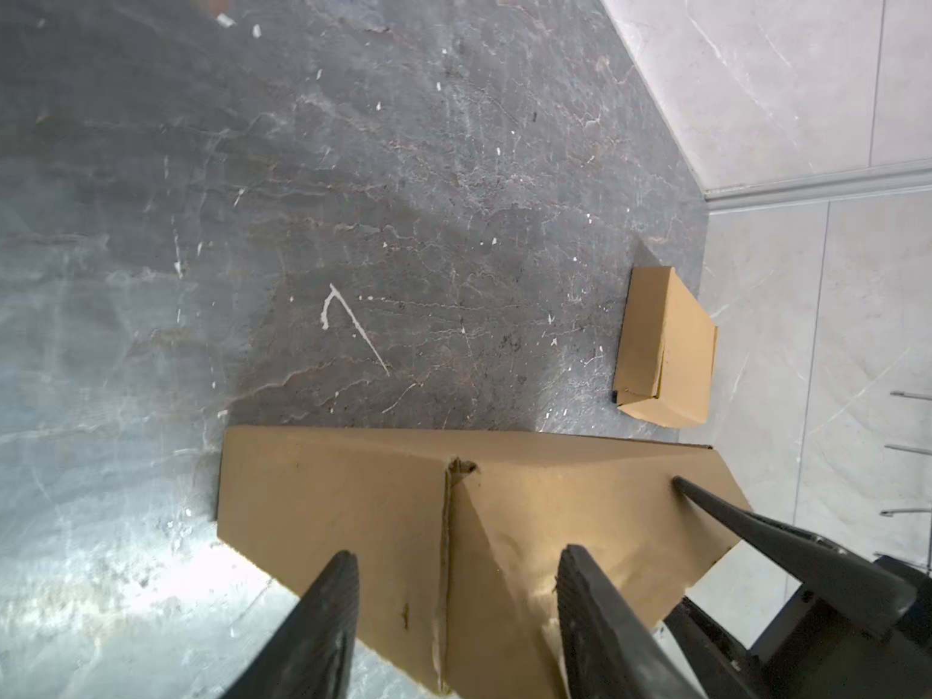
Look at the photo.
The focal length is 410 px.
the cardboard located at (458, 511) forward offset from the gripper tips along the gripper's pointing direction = 1.0 centimetres
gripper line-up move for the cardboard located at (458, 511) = Right by 0.1 centimetres; up by 0.9 centimetres
